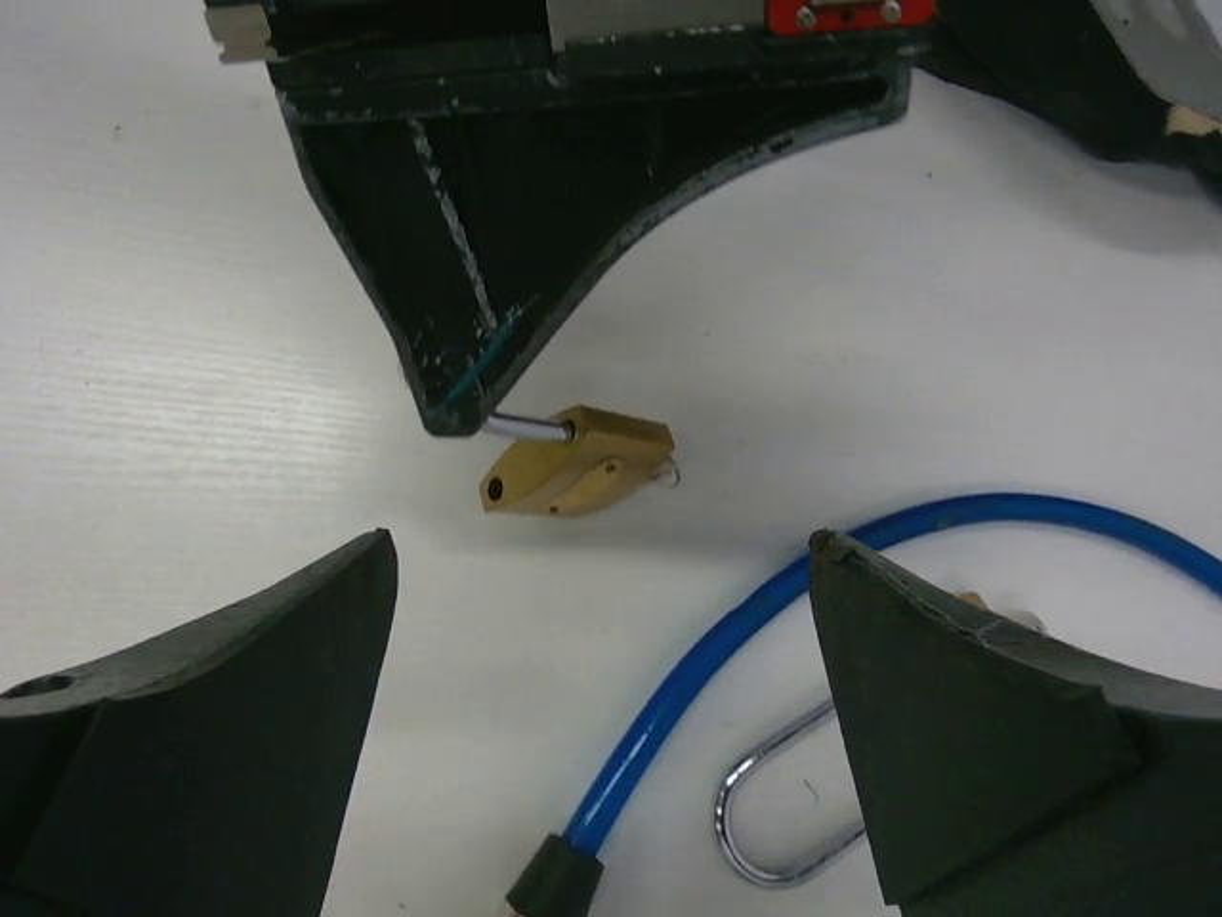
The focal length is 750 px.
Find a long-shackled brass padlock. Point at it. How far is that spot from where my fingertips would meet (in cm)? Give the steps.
Where the fingertips would meet: at (601, 545), depth ≈ 14.9 cm
Long-shackled brass padlock: at (596, 457), depth ≈ 21.3 cm
Ahead = object depth - fingertip depth = 21.3 - 14.9 = 6.4 cm
Right of the fingertips ≈ -0.2 cm
Down from the fingertips ≈ -1.8 cm
Distance = √(ahead² + right² + down²) = √(6.4² + (-0.2)² + (-1.8)²) = 6.7 cm
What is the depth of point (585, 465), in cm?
21.3
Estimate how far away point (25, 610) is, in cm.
21.0
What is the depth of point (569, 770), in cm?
23.7
